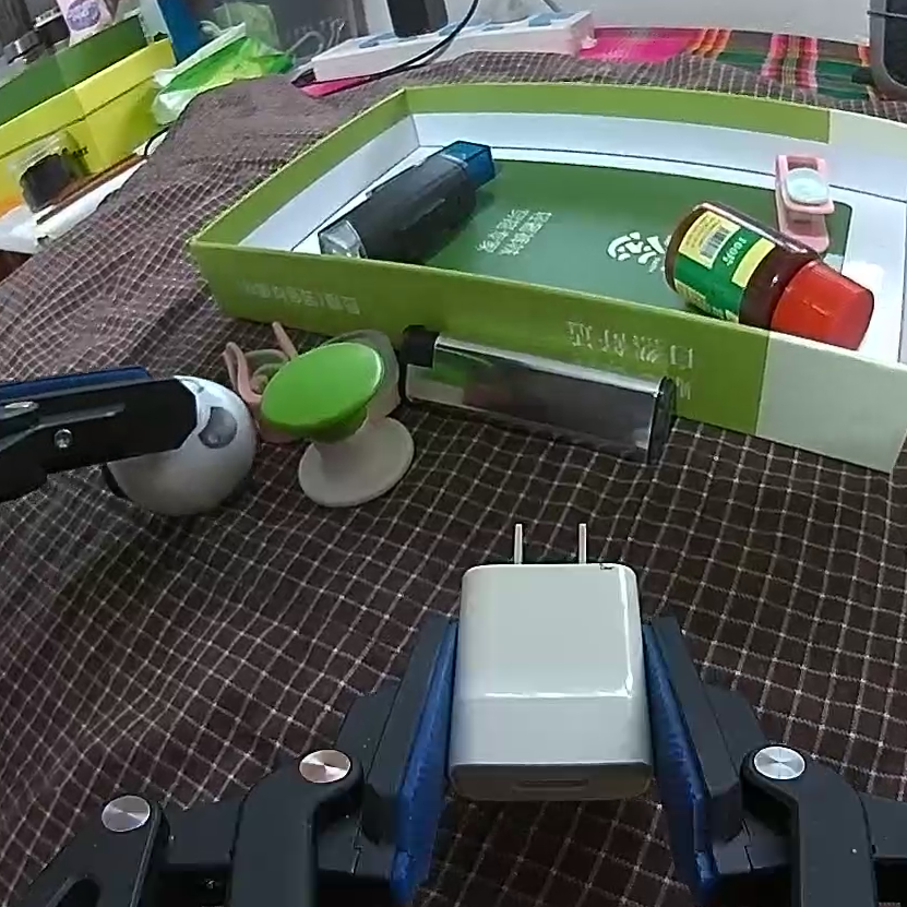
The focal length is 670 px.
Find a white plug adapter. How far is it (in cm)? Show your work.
Position in the image: (547, 673)
Endpoints: (455, 663), (643, 663)
Span in the image = 643 - 455 = 188 px
Physical span ≈ 3.1 cm
Depth = focal length * physical span / span in the image = 670 * 3.1 / 188 = 11.0 cm
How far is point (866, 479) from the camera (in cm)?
15.2
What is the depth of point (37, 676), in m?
0.142
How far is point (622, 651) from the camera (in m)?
0.107
